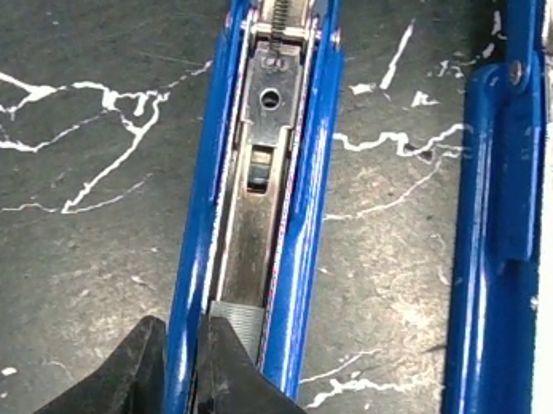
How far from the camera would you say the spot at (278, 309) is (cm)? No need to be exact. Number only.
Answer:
16
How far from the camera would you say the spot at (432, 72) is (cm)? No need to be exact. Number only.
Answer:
18
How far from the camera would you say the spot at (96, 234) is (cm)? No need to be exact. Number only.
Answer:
18
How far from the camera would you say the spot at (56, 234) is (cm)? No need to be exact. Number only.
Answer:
18
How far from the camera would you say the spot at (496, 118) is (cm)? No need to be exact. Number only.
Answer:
17
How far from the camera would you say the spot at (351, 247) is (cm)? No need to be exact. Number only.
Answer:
18
